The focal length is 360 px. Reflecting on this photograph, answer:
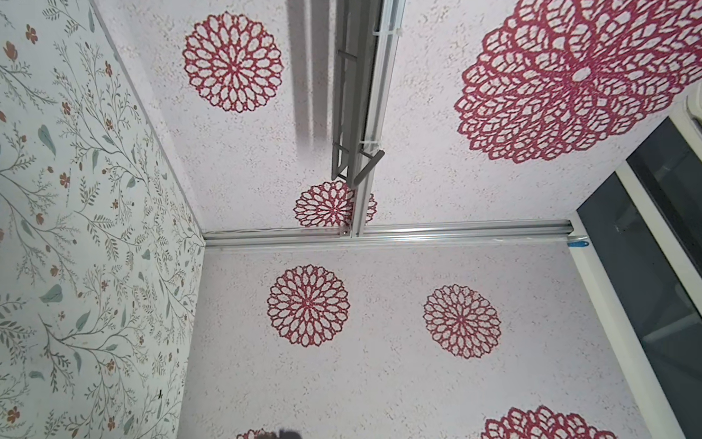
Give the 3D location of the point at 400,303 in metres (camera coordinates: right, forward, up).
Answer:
(0.111, 0.898, -0.194)

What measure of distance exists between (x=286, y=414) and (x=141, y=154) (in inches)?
22.81

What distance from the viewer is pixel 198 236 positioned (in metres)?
0.826

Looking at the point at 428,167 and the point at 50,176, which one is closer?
the point at 50,176

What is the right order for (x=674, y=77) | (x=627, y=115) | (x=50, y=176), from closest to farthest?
(x=50, y=176), (x=674, y=77), (x=627, y=115)

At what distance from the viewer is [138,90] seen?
0.576 metres

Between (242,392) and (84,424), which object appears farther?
(242,392)

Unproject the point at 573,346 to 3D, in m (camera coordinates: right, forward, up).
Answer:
(0.477, 0.886, -0.268)

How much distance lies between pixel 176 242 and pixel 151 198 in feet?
0.440

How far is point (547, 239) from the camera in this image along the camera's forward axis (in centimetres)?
102.5

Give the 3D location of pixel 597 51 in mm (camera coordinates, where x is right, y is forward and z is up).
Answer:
(370, 666, 240)

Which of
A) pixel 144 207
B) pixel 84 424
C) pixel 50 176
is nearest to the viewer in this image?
pixel 50 176

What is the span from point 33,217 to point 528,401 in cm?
92.6

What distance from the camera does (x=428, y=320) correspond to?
880 mm

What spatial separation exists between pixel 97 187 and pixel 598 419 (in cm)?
100.9

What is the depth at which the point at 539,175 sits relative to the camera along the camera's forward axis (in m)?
0.883

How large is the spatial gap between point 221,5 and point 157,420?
2.141ft

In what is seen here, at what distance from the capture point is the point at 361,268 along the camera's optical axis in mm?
940

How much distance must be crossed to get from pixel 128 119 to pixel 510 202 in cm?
84.4

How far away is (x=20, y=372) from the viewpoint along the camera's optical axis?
0.279m

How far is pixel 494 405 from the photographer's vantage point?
0.798 m

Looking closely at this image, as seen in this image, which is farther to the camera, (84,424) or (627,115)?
(627,115)

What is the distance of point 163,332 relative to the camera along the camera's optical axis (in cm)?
60.0
